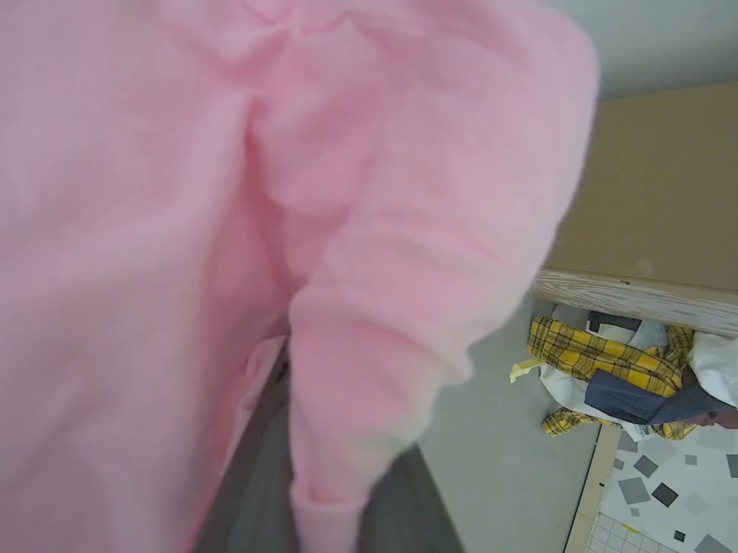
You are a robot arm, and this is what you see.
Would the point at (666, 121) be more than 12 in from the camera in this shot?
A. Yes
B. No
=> A
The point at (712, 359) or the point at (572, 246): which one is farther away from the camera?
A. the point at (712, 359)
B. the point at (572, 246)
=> A
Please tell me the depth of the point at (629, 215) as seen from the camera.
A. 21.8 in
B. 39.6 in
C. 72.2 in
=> A
